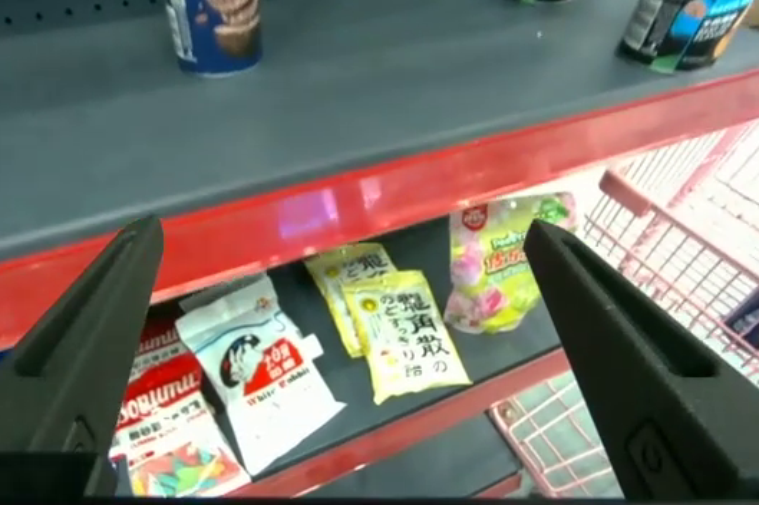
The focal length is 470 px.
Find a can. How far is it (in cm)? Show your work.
Location: (215, 23)
Opposite edges: (172, 32), (260, 32)
Apparent span = 260 - 172 = 88 px
Real span ≈ 6.3 cm
Distance = focal length · real span / apparent span = 470 · 6.3 / 88 = 33.6 cm
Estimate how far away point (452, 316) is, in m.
0.678
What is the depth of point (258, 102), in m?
0.315
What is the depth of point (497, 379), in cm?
64.2
